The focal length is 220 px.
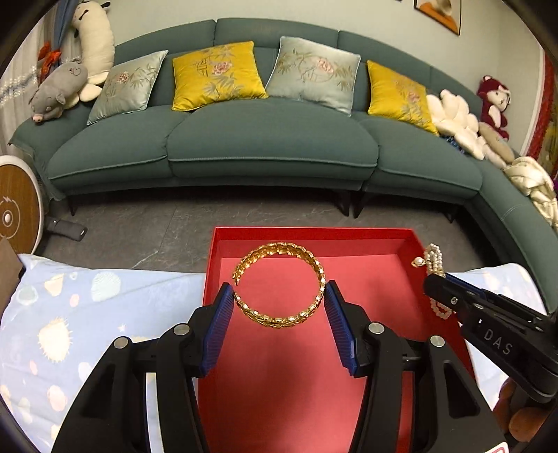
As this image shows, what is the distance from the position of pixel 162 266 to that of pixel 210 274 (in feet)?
1.984

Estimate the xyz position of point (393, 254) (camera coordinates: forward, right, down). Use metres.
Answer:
(0.270, 0.157, 0.028)

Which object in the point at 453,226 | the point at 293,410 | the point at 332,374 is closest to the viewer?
the point at 293,410

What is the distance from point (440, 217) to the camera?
101.4cm

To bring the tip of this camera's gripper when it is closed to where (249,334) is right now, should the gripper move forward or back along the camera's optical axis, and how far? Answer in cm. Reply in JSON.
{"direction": "forward", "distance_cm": 5.5}

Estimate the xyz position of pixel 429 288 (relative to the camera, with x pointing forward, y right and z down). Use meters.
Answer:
(0.137, 0.117, 0.043)

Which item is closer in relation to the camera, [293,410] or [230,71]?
[293,410]

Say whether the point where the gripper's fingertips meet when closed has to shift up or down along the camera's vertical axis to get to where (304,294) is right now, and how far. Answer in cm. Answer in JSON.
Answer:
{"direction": "down", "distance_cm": 2.9}

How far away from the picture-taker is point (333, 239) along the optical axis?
9.41 inches

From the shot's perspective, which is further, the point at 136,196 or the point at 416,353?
the point at 136,196

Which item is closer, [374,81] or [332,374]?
[332,374]

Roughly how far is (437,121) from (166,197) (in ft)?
4.931

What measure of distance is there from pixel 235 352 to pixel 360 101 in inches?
45.70

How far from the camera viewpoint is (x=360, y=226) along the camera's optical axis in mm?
892

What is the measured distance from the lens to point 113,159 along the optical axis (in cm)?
54.7

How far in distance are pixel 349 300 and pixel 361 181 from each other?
63.3 cm

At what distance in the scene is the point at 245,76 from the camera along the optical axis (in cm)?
76.6

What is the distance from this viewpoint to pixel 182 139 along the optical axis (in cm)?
58.0

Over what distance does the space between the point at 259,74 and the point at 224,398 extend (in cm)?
114.4

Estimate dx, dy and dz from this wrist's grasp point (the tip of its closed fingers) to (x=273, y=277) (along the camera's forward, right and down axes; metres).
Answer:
(0.102, -0.008, 0.012)

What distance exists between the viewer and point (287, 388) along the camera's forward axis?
5.98 inches

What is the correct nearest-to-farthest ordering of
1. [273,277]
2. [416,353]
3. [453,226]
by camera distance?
[416,353] → [273,277] → [453,226]

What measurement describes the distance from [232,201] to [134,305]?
777mm

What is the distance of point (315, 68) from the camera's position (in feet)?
2.498

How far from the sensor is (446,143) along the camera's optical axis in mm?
778

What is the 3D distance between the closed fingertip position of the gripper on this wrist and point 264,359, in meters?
0.088

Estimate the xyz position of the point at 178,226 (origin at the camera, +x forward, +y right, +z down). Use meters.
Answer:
(0.800, -0.407, -0.032)
